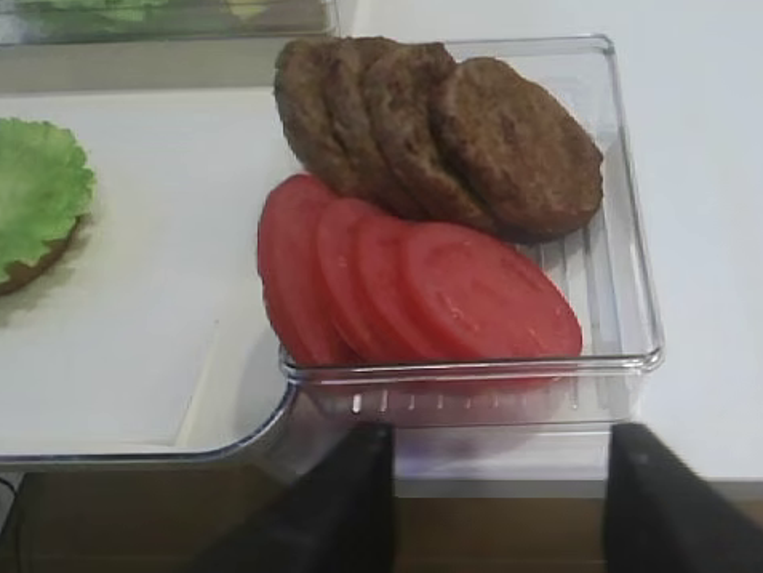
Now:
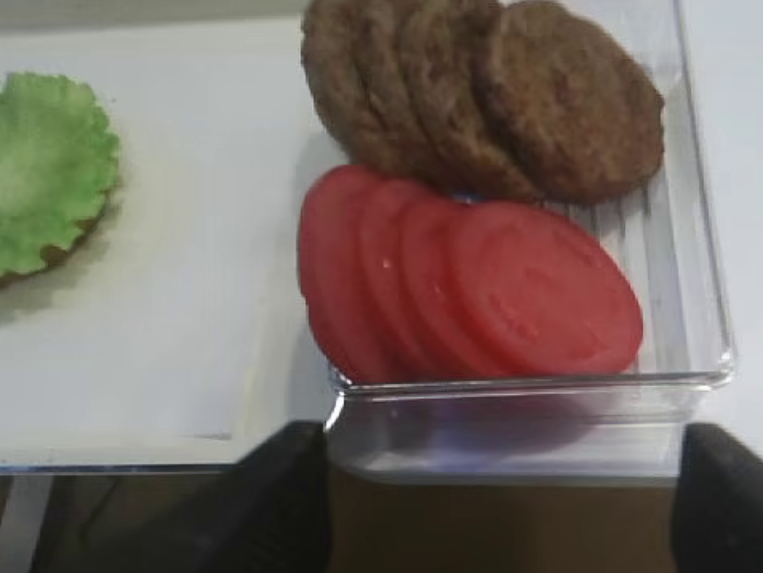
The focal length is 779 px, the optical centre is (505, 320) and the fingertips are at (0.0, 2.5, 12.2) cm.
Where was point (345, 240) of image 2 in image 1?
[303, 237]
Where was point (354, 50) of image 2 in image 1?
[322, 85]
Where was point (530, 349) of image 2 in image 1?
[475, 341]
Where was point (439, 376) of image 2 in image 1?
[387, 361]
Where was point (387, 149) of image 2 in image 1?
[347, 171]
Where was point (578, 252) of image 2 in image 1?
[523, 276]
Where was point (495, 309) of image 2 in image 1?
[442, 306]
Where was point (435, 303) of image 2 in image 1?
[387, 297]
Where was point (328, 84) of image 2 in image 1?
[297, 109]
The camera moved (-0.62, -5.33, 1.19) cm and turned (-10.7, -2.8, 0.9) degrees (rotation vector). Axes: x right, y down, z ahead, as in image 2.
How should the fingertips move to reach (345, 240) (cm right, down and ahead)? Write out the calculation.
In image 1: (303, 237)
Lens distortion: small
Corrected for the turn = (303, 237) rotated by (10.7, 2.8, -0.9) degrees = (334, 90)
Shift in y = 90 − 240 = -150 px
Pixels from centre = 90 − 320 = -230 px
Depth = (focal length × move down − pixels from centre × move ahead) ÷ shift = (779 × (-5.33) − (-230) × 1.19) ÷ (-150) = (-4152.07 − (-273.7)) ÷ (-150) = -3878.37 ÷ (-150) = 25.9 cm
Right of the camera = (x − centre x) × depth ÷ focal length = (345 − 505) × 25.9 ÷ 779 = -5.3 cm
Down from the camera = (y − centre y) × depth ÷ focal length = (240 − 320) × 25.9 ÷ 779 = -2.7 cm
Offset = (right, down, depth) − fingertips = (-5.3, -2.7, 25.9) − (0.0, 2.5, 12.2) = (-5.3, -5.2, 13.7) cm
Between the fingers? no
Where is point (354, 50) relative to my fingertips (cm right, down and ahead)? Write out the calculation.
In image 1: (322, 85)
Lens distortion: small
Corrected for the turn = (322, 85) rotated by (10.7, 2.8, -0.9) degrees = (344, -79)
Shift in y = -79 − 50 = -129 px
Pixels from centre = -79 − 320 = -399 px
Depth = (focal length × move down − pixels from centre × move ahead) ÷ shift = (779 × (-5.33) − (-399) × 1.19) ÷ (-129) = (-4152.07 − (-474.81)) ÷ (-129) = -3677.26 ÷ (-129) = 28.5 cm
Right of the camera = (x − centre x) × depth ÷ focal length = (354 − 505) × 28.5 ÷ 779 = -5.5 cm
Down from the camera = (y − centre y) × depth ÷ focal length = (50 − 320) × 28.5 ÷ 779 = -9.9 cm
Offset = (right, down, depth) − fingertips = (-5.5, -9.9, 28.5) − (0.0, 2.5, 12.2) = (-5.5, -12.4, 16.3) cm
Between the fingers? no
